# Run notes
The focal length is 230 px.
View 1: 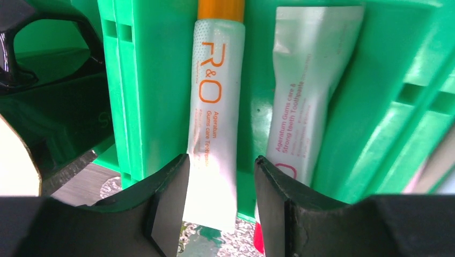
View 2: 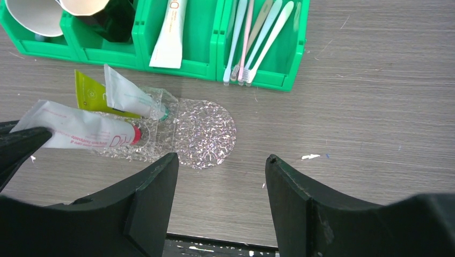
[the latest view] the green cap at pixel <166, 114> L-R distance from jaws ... 9.4 cm left
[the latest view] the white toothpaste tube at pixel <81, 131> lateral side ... left
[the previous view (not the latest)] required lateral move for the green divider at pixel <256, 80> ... right
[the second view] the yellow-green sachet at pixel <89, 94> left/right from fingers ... 16.1 cm left
